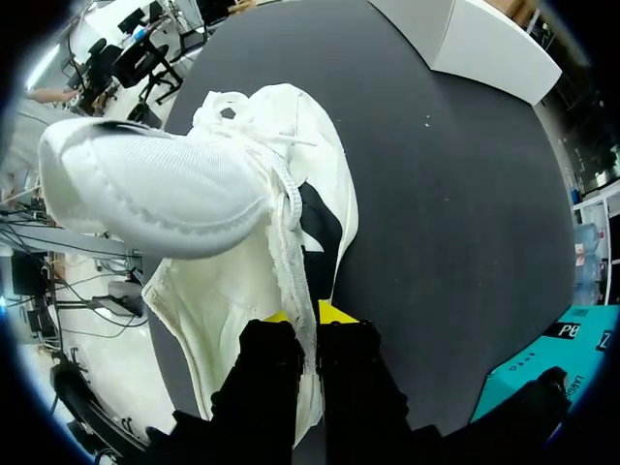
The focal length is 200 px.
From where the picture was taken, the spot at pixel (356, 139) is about 18 cm away.
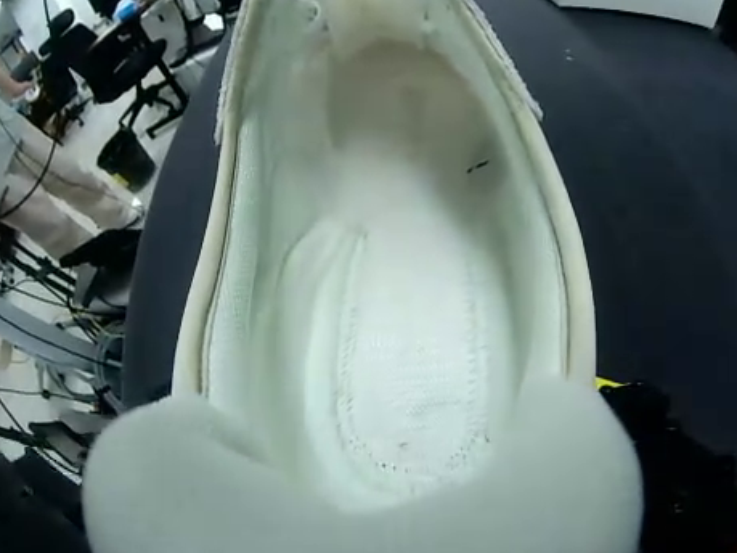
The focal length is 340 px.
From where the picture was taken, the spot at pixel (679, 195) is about 13 cm away.
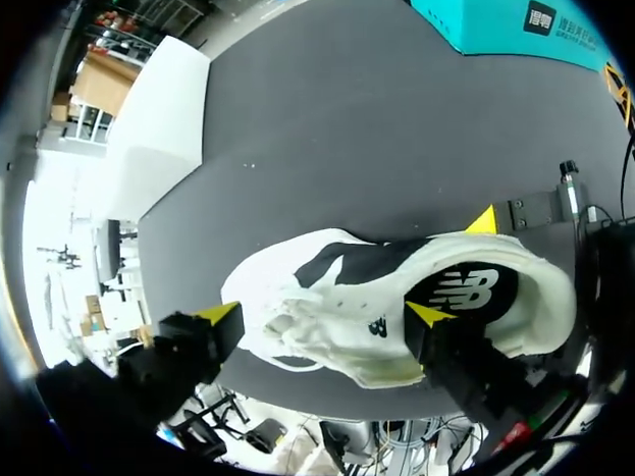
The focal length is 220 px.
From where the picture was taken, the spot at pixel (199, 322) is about 7 cm away.
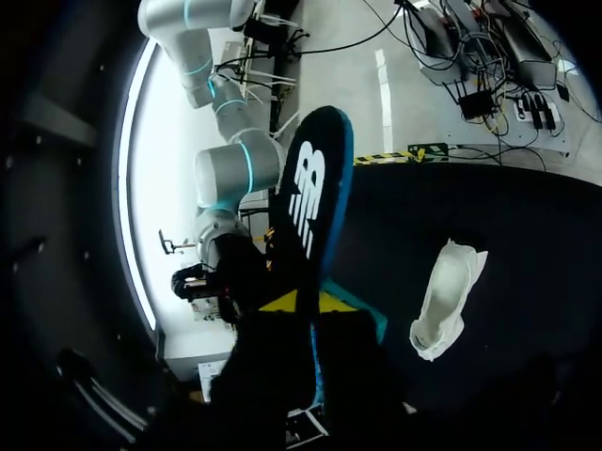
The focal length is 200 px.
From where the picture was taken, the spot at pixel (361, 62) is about 132 cm away.
